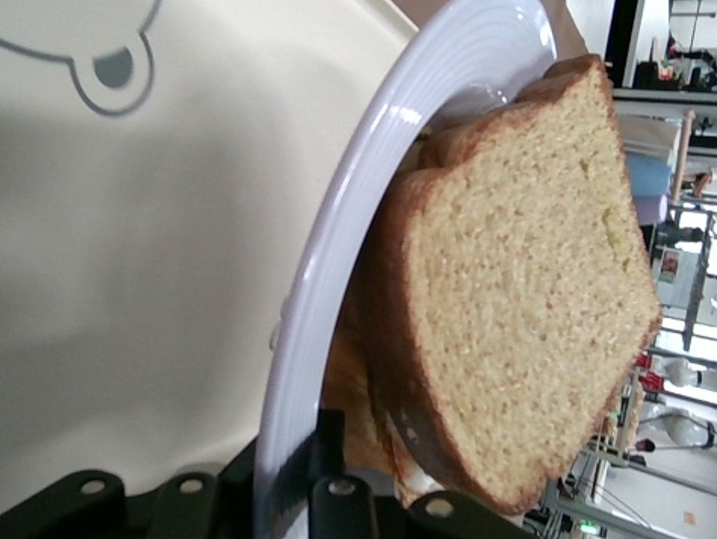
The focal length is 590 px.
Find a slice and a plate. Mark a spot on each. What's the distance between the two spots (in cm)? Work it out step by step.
Slice: pixel (507, 303), depth ~ 17.4 cm
Plate: pixel (487, 46), depth ~ 17.3 cm
Gap across the image ~ 7.6 cm
Depth gap = 17.4 - 17.3 = 0.1 cm
Straight-line distance = sqrt(gap across the image**2 + depth gap**2) = sqrt(7.6**2 + 0.1**2) = 7.6 cm
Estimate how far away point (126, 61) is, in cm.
21.0
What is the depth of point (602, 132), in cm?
21.1
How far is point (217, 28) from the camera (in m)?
0.245
